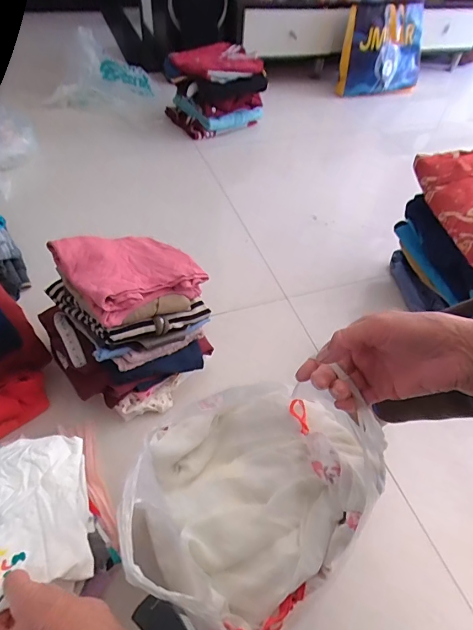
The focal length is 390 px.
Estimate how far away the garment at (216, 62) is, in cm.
149.3
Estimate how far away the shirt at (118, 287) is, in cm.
64.7
